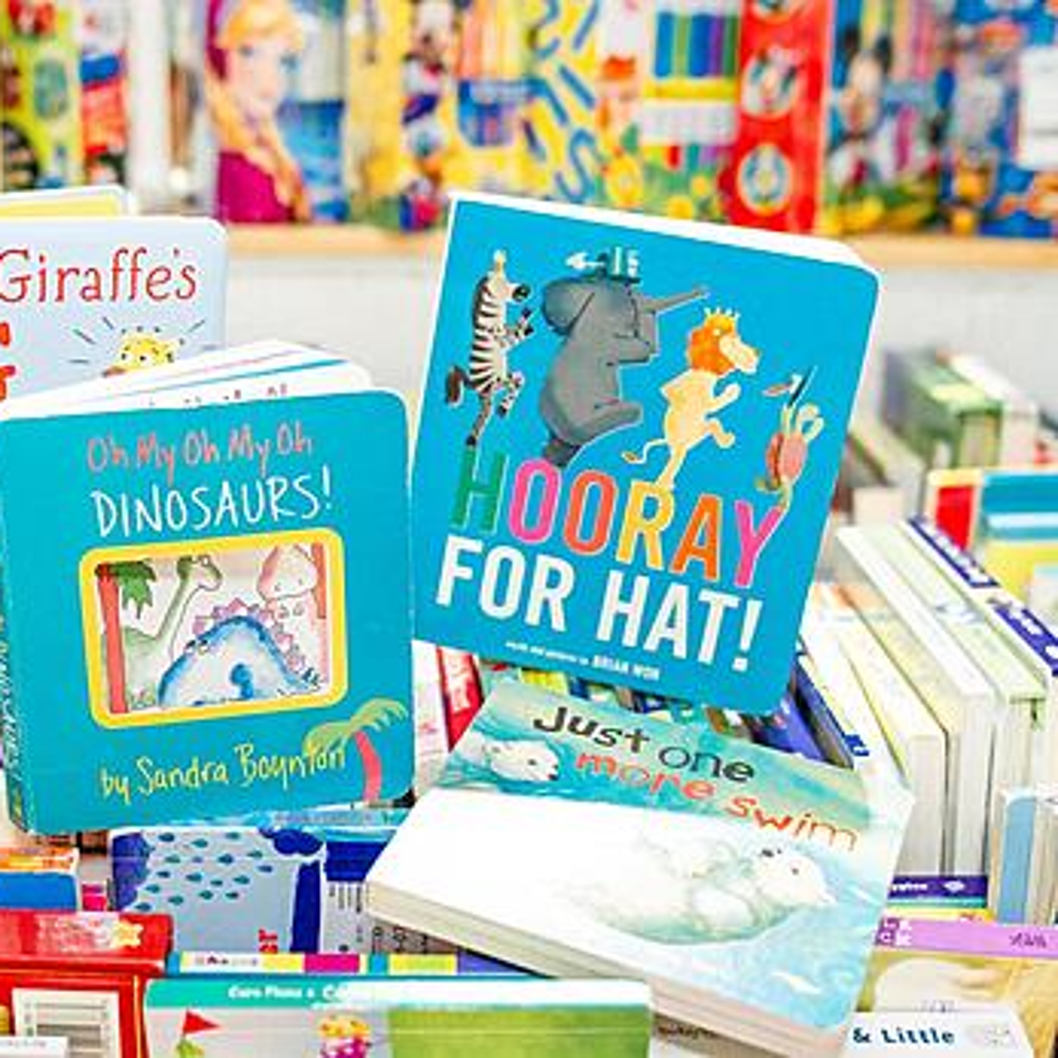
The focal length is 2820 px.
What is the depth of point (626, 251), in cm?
104.3
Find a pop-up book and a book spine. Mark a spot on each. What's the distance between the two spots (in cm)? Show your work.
Pop-up book: at (199, 596), depth ≈ 100.6 cm
Book spine: at (1, 629), depth ≈ 98.7 cm
Offset across the image ≈ 7.0 cm
Depth offset = 100.6 - 98.7 = 1.9 cm
Total distance = √(offset across the image² + depth offset²) = √(7.0² + 1.9²) = 7.3 cm
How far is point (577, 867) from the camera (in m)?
0.965
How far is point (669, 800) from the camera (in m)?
1.005
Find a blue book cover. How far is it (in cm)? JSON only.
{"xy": [629, 446], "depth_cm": 105.7}
